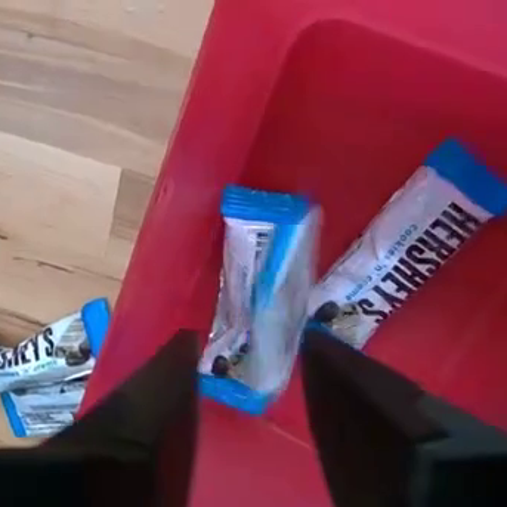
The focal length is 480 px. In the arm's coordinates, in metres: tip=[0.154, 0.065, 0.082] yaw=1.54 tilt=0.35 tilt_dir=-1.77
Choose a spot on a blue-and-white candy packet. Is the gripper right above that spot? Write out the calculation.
Blue-and-white candy packet: at (257, 296)
Where the gripper would land: (301, 273)
Gap right in the picture ≈ -0.014 m
Gap up in the picture ≈ -0.008 m
Picture right, in the arm's axes = (cos(yaw), sin(yaw)) = (cos(1.54), sin(1.54)) = (0.031, 1.000)
Picture up, in the arm's axes = (-sin(yaw), cos(yaw)) = (-1.000, 0.031)
Move = gap right × picture right + gap up × picture up = -0.014 × (0.031, 1.000) + (-0.008) × (-1.000, 0.031) = (0.008, -0.014) m
New position = tip + move = (0.154, 0.065) + (0.008, -0.014) = (0.162, 0.051) m
Distance to move = √(0.008² + (-0.014)²) = 0.016 m
Lined up (within 0.02 m)? 0.016 < 0.02, so yes
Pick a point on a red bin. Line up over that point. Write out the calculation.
Red bin: at (498, 281)
Where the gripper would land: (301, 273)
Gap right in the picture ≈ 0.066 m
Gap up in the picture ≈ -0.007 m
Picture right, in the arm's axes = (cos(yaw), sin(yaw)) = (cos(1.54), sin(1.54)) = (0.031, 1.000)
Picture up, in the arm's axes = (-sin(yaw), cos(yaw)) = (-1.000, 0.031)
Move = gap right × picture right + gap up × picture up = 0.066 × (0.031, 1.000) + (-0.007) × (-1.000, 0.031) = (0.009, 0.066) m
New position = tip + move = (0.154, 0.065) + (0.009, 0.066) = (0.163, 0.131) m
Distance to move = √(0.009² + 0.066²) = 0.067 m
Lined up before moving (within 0.02 m)? 0.067 ≥ 0.02, so no
